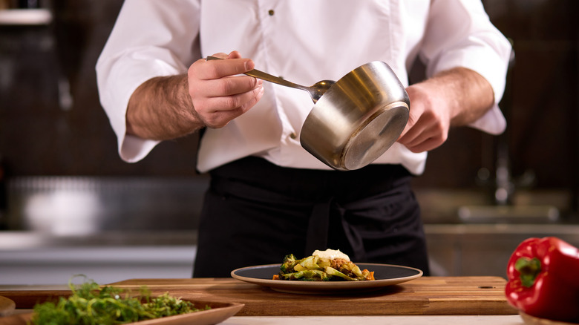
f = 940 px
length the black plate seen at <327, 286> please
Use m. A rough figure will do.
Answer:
about 0.3m
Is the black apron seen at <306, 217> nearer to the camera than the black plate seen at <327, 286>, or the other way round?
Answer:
the black plate
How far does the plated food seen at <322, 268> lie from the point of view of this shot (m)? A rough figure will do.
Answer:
about 1.3m
